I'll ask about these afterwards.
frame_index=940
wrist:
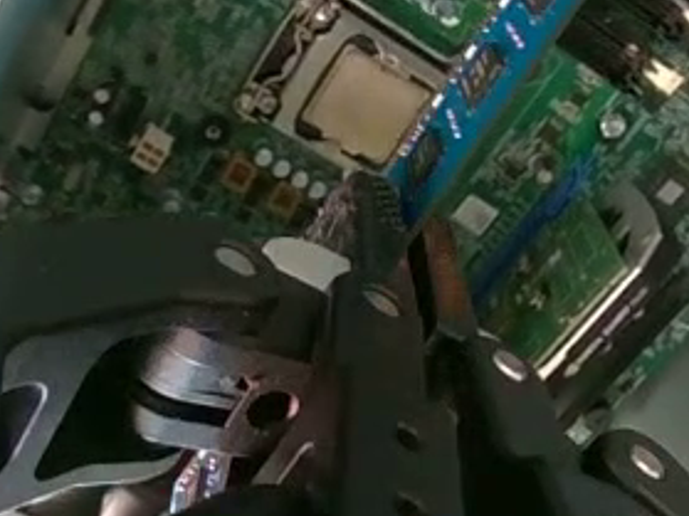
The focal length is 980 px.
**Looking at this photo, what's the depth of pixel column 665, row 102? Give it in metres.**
0.32

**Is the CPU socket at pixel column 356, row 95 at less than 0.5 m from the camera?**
Yes

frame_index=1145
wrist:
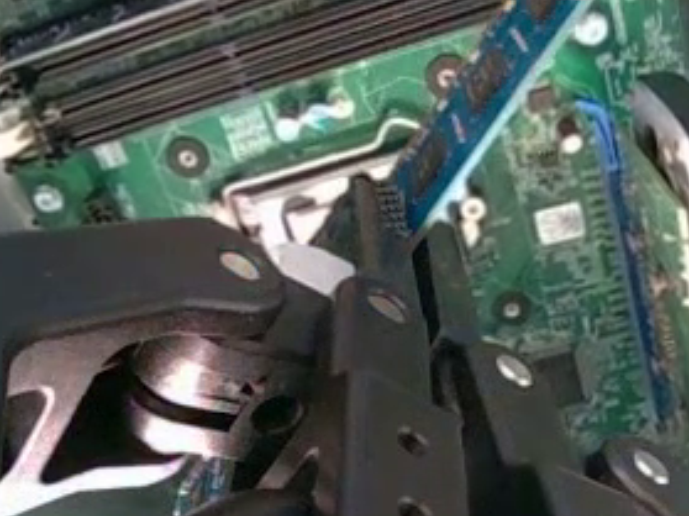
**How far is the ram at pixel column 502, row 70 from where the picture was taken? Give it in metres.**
0.16

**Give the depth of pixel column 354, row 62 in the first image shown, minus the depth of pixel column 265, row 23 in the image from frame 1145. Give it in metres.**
0.07

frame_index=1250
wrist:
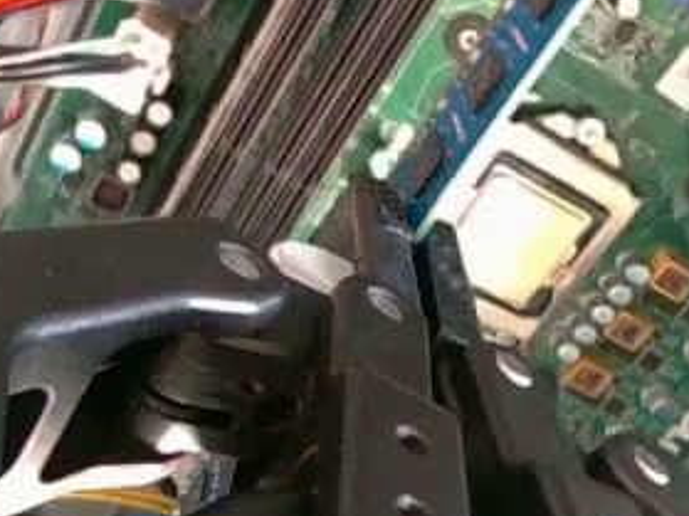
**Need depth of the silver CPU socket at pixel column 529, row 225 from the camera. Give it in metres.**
0.26

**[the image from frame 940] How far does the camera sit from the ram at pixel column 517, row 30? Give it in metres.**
0.16

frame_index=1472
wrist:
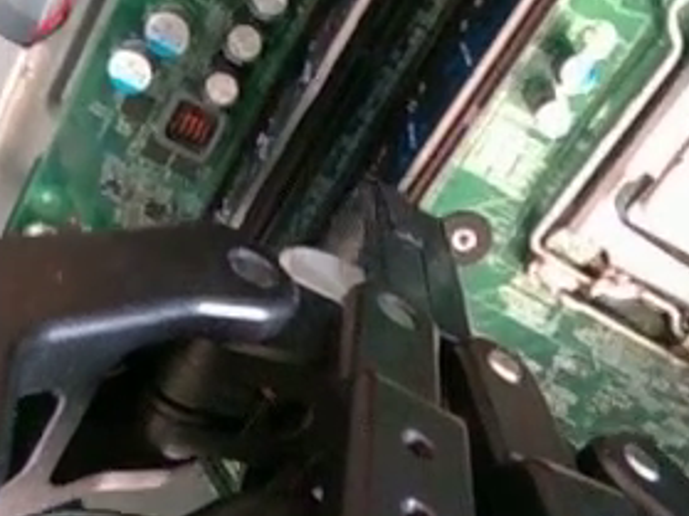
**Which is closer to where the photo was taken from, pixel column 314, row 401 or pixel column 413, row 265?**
pixel column 314, row 401

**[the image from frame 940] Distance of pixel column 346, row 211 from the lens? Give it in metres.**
0.16

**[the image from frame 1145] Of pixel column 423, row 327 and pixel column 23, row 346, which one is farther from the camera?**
pixel column 423, row 327

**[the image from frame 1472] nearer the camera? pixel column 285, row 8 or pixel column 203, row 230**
pixel column 203, row 230

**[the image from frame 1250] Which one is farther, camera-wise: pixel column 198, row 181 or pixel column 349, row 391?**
pixel column 198, row 181

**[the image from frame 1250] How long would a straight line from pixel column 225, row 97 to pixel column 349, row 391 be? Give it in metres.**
0.15

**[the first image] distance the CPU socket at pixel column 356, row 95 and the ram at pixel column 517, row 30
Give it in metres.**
0.18

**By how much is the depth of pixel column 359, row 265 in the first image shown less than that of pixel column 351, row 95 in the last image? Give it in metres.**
0.04

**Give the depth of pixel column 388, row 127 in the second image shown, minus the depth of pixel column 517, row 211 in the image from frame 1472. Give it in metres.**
0.07

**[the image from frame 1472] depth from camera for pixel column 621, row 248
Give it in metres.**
0.19

